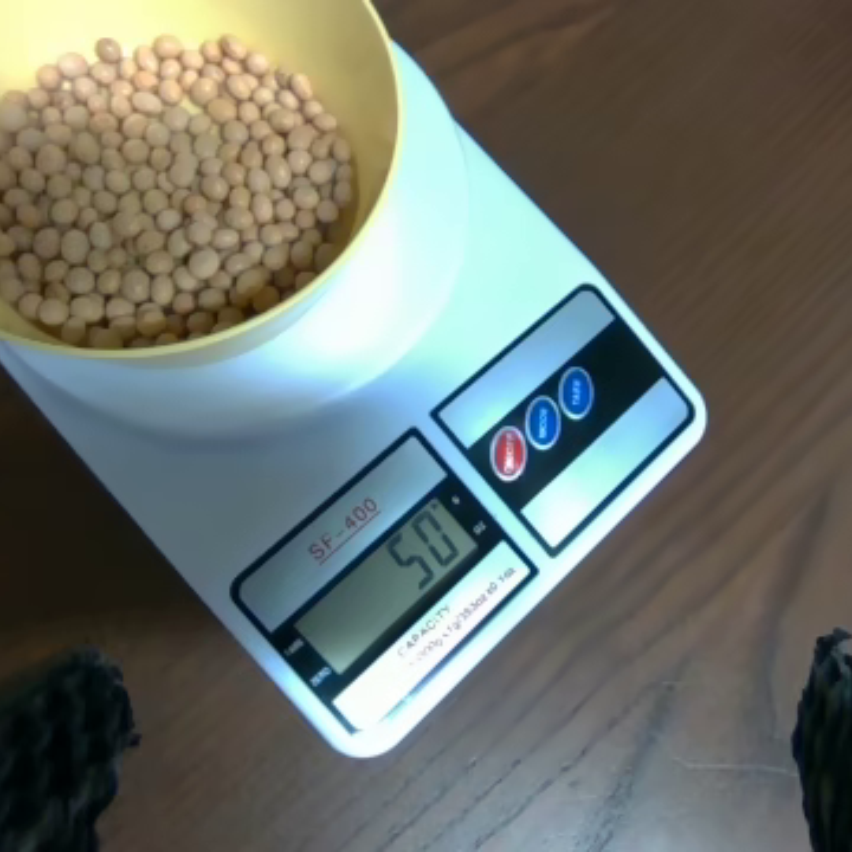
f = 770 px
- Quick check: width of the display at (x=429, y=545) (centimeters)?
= 1.8
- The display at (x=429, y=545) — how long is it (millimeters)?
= 51
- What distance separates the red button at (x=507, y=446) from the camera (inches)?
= 9.0
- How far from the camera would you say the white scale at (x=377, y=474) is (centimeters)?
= 21.7
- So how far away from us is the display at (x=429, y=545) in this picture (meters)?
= 0.217
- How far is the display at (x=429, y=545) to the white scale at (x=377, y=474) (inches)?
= 1.0
